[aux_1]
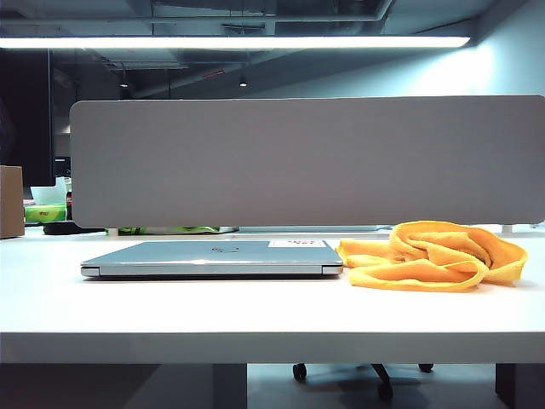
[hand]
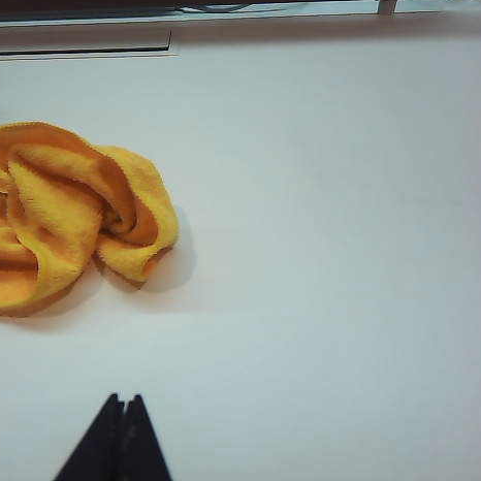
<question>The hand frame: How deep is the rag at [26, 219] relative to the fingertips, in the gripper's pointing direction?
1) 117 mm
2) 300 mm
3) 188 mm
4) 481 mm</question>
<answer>3) 188 mm</answer>
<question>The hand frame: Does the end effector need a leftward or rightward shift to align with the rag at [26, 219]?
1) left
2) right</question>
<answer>1) left</answer>
